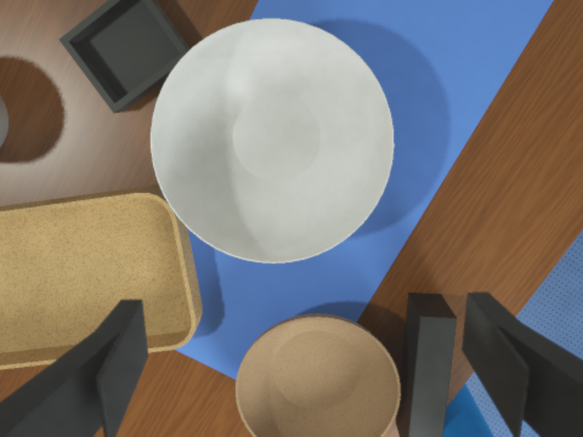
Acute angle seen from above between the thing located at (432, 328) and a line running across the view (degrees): 88
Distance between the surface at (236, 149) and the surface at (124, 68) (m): 0.136
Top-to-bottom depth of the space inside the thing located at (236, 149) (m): 0.086
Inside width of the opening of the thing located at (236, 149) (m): 0.208
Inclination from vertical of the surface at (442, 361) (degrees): 90
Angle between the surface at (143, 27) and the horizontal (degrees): 0
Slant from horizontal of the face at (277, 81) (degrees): 33
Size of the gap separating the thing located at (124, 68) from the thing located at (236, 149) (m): 0.026
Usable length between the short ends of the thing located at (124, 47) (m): 0.081
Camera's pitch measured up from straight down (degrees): 14
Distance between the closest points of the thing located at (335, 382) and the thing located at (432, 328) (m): 0.009
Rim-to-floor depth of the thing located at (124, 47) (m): 0.021
